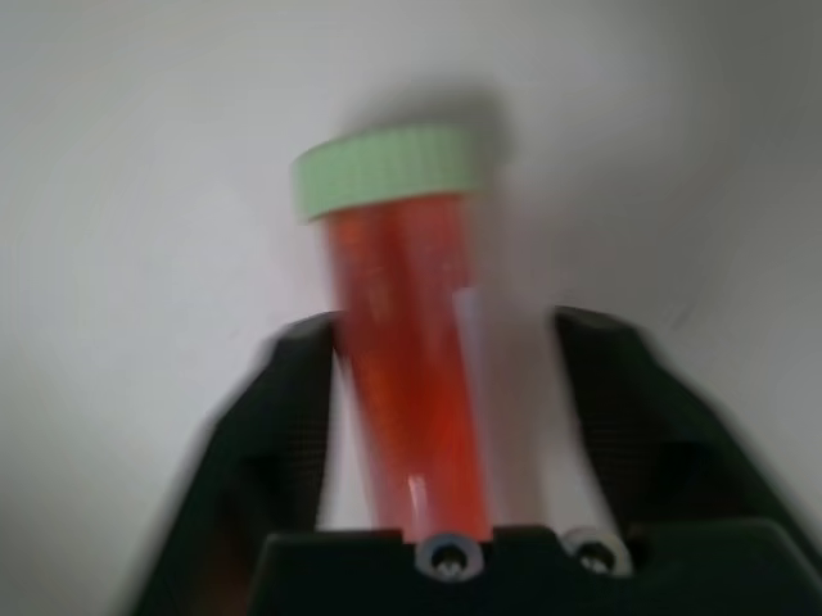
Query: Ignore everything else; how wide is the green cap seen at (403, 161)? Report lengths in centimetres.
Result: ~1.2 cm
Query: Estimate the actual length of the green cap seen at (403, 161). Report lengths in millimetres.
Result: ~35 mm
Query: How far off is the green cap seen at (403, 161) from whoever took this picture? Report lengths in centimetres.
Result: ~9.0 cm
